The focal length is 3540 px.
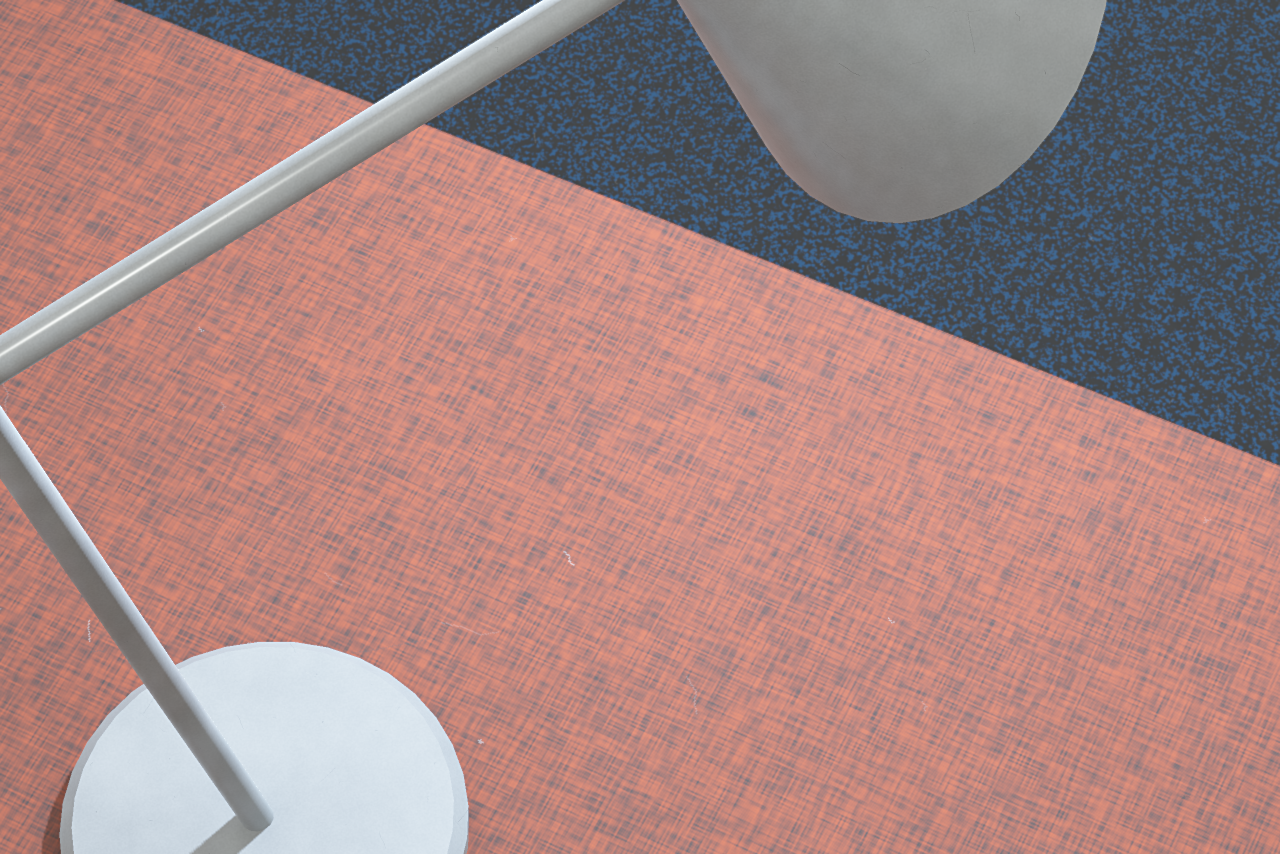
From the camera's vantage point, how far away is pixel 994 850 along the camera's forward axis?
1281 mm

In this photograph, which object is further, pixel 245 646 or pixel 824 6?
pixel 245 646

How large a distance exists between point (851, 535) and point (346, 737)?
0.212 meters

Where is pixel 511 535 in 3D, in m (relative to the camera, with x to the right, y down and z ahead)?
(-0.049, 0.041, 1.352)

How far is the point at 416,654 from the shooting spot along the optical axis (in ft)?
4.345

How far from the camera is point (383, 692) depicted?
1.295m

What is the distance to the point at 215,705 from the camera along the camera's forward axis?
129.2 cm

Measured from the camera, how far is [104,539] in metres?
1.351

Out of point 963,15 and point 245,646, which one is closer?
point 963,15

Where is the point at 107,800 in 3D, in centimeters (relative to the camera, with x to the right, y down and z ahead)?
(-19.1, 13.4, 127.2)

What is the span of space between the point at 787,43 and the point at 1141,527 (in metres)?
0.436

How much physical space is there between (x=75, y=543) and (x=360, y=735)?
243 millimetres

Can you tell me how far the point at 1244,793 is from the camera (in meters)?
1.294

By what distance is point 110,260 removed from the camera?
1421 mm

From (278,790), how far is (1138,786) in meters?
0.313

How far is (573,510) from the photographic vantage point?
1.358 meters

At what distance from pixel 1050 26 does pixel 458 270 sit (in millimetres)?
480

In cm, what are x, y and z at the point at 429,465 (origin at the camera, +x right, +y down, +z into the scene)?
(-8.1, 1.5, 136.9)

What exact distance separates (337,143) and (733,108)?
1.441m

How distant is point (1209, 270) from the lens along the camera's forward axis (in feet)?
7.630

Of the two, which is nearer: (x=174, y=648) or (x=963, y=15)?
(x=963, y=15)
